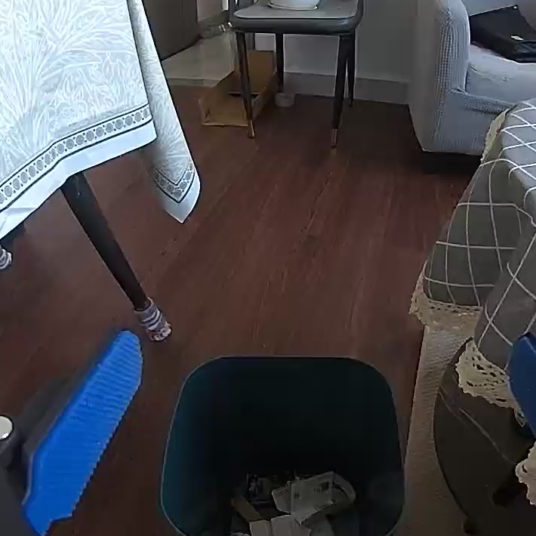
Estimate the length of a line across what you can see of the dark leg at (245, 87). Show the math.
Real span ~ 37.4 cm
Opposite edges: (240, 31), (250, 137)
Span in pixels = sqrt((250 - 240)**2 + (137 - 31)**2) = 106 px
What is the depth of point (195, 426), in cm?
46.6
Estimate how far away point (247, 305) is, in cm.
94.2
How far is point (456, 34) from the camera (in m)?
1.10
